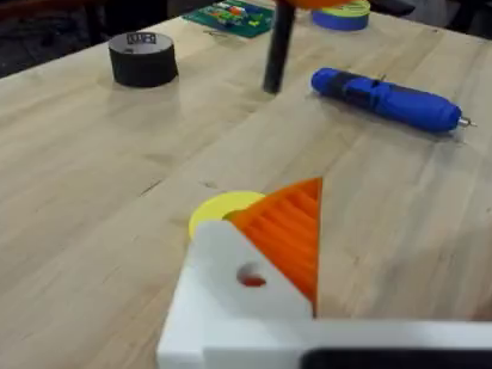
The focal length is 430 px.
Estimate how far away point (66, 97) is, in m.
0.546
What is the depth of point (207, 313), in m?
0.117
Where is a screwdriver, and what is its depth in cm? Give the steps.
Pixel: (387, 100)
Edges: (382, 117), (393, 83)
Apparent size = sqrt((393 - 382)^2 + (117 - 83)^2) = 36 px
True size: about 4.6 cm
Depth = focal length * true size / apparent size = 430 * 4.6 / 36 = 54.9 cm
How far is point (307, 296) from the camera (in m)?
0.130
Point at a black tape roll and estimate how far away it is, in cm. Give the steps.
Pixel: (143, 59)
Edges: (111, 63), (175, 55)
Apparent size = sqrt((175 - 111)^2 + (63 - 55)^2) = 64 px
True size: about 8.2 cm
Depth = focal length * true size / apparent size = 430 * 8.2 / 64 = 55.1 cm
